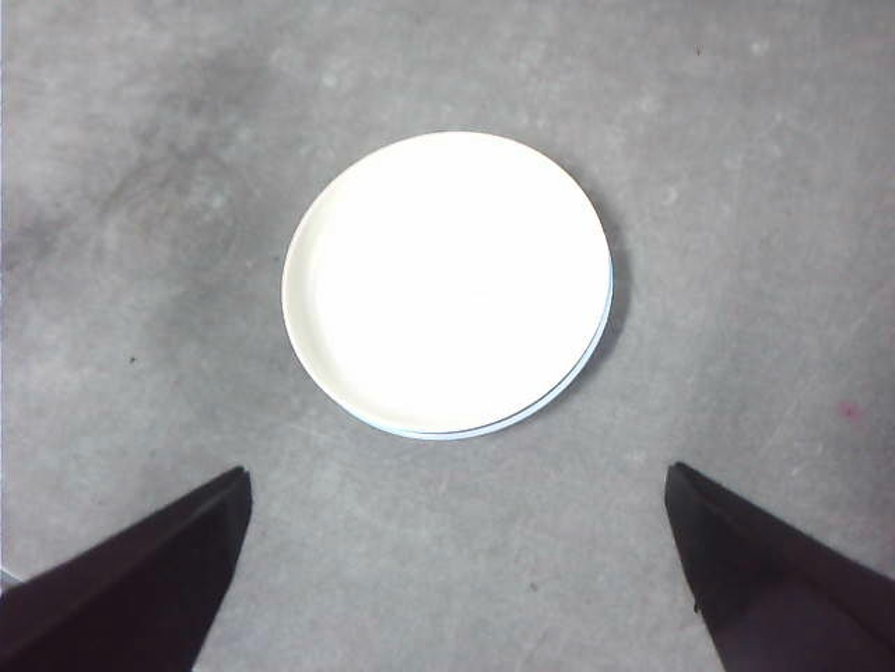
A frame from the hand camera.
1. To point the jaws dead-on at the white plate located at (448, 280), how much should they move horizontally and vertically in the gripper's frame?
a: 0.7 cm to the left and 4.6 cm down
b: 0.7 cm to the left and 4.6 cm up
a
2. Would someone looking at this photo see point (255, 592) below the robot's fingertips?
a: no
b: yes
b
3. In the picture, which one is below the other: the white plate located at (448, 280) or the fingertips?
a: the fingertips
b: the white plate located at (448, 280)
a
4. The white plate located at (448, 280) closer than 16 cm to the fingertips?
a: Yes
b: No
b
